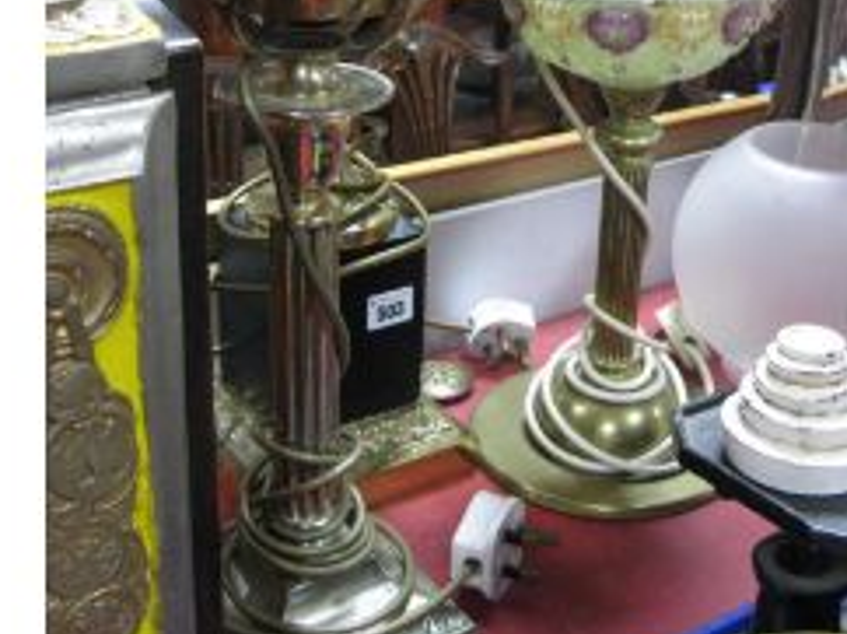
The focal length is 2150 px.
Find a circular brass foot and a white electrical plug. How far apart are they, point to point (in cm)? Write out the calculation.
Circular brass foot: at (568, 481), depth ≈ 137.5 cm
White electrical plug: at (488, 544), depth ≈ 125.9 cm
Gap in the image plane ≈ 5.0 cm
Depth gap = 137.5 - 125.9 = 11.6 cm
Total distance = √(gap in the image plane² + depth gap²) = √(5.0² + 11.6²) = 12.6 cm
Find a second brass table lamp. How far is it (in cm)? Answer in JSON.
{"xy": [635, 40], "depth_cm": 125.9}
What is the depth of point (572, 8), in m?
1.26
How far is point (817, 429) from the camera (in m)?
1.10
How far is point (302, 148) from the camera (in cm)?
115.4
